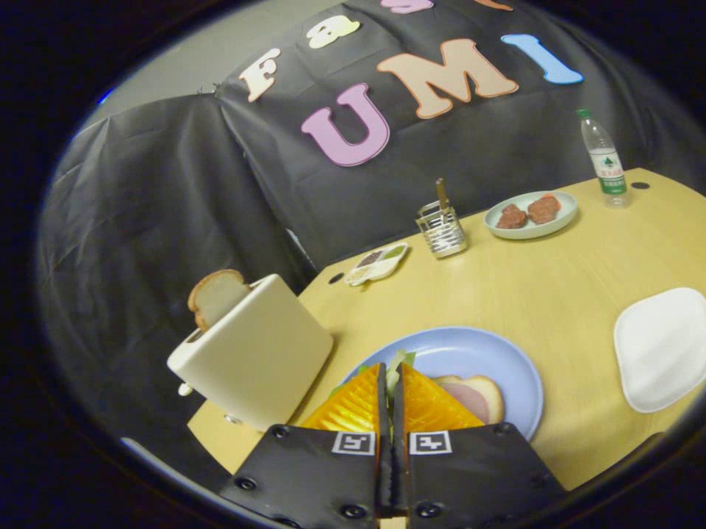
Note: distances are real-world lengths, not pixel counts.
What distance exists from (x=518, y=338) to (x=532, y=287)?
98 millimetres

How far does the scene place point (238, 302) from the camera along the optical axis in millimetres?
307

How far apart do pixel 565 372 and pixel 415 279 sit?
35.5cm

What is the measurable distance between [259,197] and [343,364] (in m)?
0.903

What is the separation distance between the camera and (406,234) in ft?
2.946

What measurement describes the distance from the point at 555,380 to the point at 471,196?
724 mm

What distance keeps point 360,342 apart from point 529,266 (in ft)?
1.007

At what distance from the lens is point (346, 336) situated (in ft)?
1.378

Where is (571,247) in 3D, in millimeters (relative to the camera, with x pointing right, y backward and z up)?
(339, -264, 37)

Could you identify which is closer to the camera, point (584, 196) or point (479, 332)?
point (479, 332)

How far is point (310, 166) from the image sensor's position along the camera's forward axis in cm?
91.2

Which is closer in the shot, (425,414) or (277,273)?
(425,414)

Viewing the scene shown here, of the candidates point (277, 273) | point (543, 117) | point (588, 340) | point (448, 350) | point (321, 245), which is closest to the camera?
point (588, 340)

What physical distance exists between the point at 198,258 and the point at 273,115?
0.768 metres

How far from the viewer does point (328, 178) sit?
91.0 centimetres

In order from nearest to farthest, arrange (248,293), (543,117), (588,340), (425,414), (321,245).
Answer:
(425,414) < (588,340) < (248,293) < (543,117) < (321,245)

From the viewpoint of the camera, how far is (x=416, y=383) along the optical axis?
0.365 feet

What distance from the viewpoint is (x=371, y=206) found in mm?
898

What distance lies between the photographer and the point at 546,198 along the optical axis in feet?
1.313

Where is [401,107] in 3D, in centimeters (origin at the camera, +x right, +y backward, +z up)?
(12.9, -63.3, 60.8)

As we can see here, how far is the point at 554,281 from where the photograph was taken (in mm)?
238

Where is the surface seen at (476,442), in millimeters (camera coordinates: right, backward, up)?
(38, -51, -69)

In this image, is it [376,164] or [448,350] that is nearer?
[448,350]
